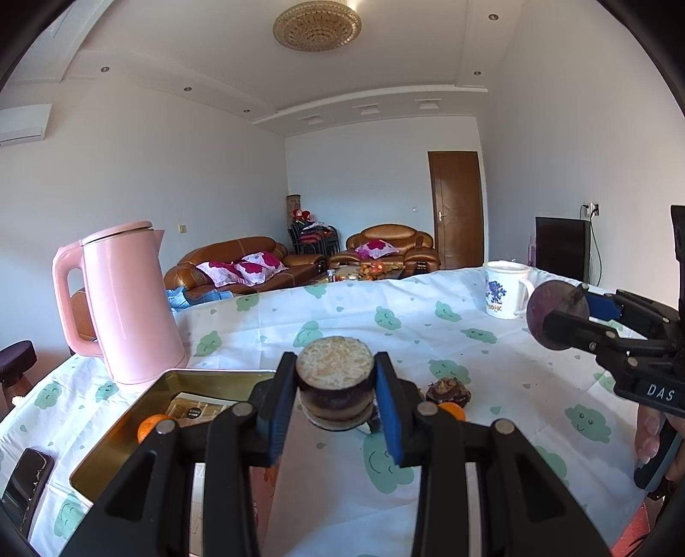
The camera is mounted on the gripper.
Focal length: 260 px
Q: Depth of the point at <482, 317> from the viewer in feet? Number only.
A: 1.4
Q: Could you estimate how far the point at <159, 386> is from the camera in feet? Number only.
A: 0.8
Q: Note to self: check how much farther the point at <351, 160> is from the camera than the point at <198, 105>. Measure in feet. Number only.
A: 5.8
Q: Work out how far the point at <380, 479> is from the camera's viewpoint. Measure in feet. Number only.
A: 0.5
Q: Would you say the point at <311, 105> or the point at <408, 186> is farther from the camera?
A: point at <408, 186>
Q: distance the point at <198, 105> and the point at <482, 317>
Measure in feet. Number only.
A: 12.4
